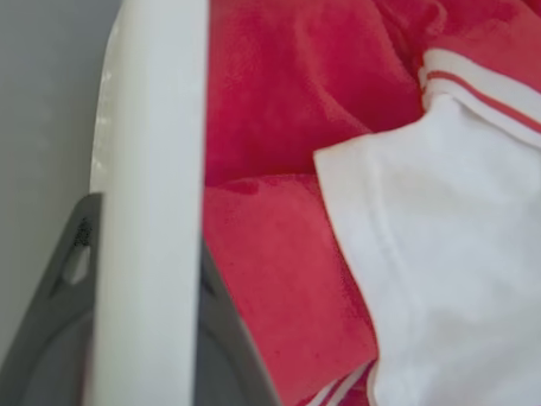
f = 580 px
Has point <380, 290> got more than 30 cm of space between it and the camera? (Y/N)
N.
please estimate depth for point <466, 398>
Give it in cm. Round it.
Approx. 20 cm.
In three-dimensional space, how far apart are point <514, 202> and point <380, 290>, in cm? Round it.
Approx. 4 cm.
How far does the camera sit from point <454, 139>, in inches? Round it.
Approx. 7 in.
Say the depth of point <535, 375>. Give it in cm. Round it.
Approx. 20 cm.
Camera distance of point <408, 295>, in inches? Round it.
Approx. 7 in.
